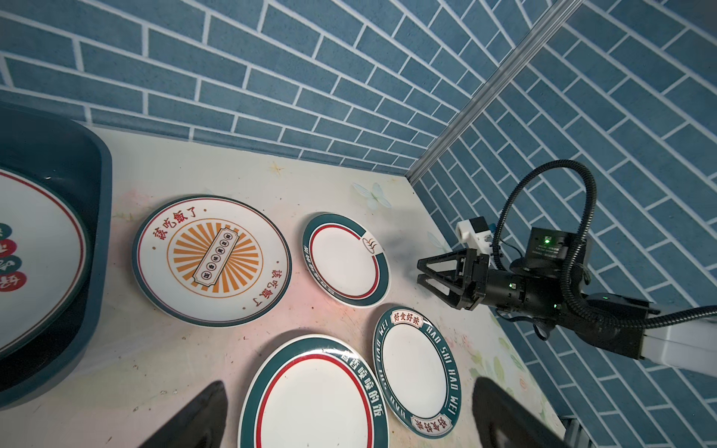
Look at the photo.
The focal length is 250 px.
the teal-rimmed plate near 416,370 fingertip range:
371 millimetres.
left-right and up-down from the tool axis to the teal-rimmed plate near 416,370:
Right: 117 millimetres, down: 273 millimetres.
